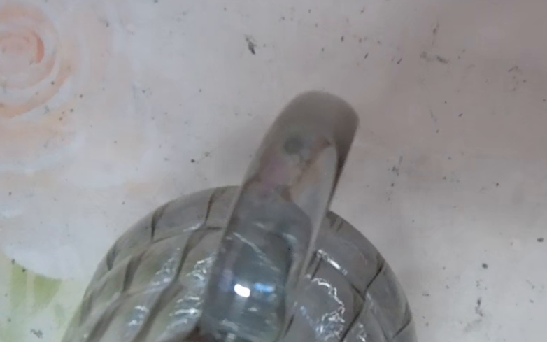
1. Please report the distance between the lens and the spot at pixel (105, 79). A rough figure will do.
~19 cm
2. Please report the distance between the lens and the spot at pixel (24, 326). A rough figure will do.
~20 cm
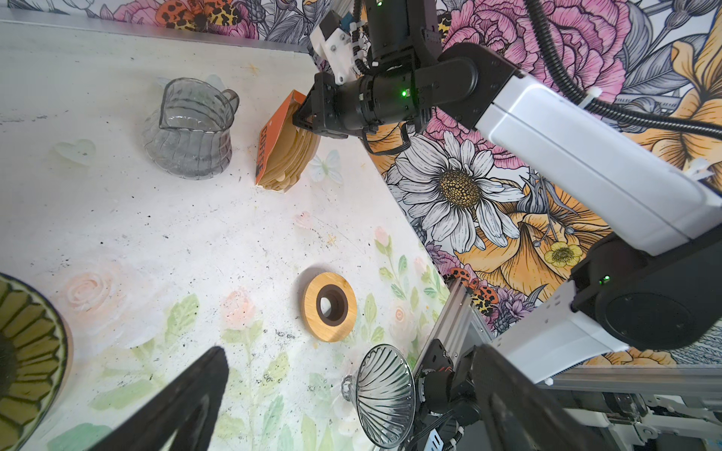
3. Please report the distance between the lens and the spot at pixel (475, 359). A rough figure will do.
~11 cm
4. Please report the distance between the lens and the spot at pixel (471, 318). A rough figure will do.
~68 cm
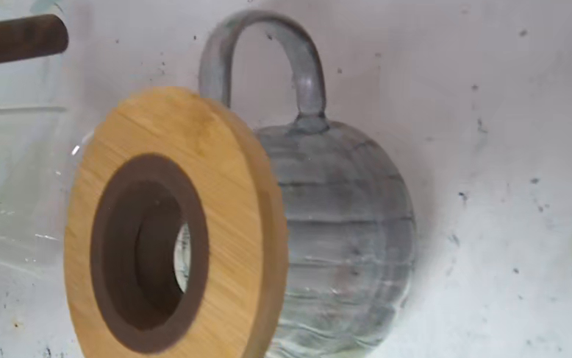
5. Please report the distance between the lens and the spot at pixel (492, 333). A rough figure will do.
~19 cm
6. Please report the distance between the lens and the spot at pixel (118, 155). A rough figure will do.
~17 cm
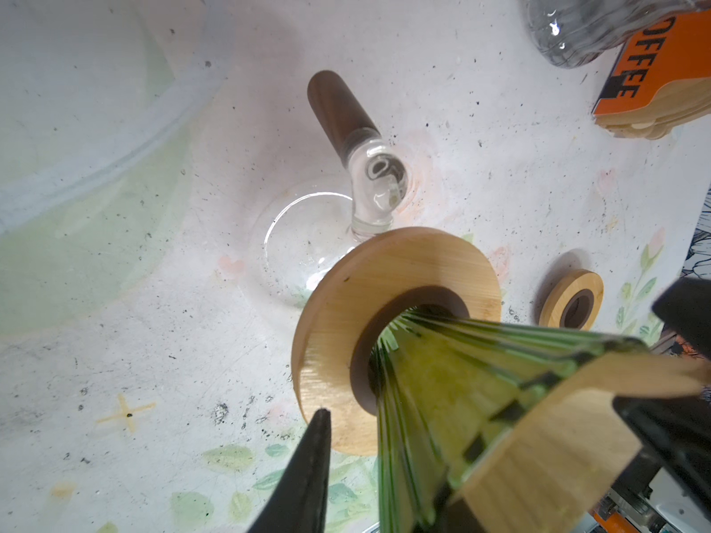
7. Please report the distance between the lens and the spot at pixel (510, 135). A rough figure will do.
~26 cm
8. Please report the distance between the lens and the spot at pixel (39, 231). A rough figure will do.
~17 cm
